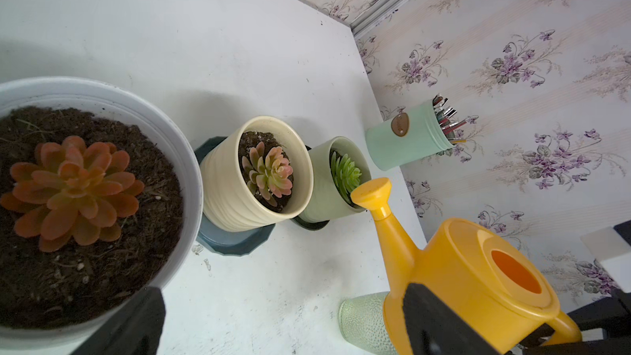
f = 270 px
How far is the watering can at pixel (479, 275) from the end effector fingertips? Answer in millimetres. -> 192 mm from the fingertips.
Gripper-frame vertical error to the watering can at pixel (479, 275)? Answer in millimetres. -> Move the gripper 88 mm down.
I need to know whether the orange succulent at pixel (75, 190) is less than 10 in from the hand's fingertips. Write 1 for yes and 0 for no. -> 1
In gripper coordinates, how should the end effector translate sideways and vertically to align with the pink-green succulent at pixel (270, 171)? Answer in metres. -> It's 0.016 m left and 0.060 m down.
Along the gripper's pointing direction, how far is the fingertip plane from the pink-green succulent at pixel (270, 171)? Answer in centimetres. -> About 17.8 cm.
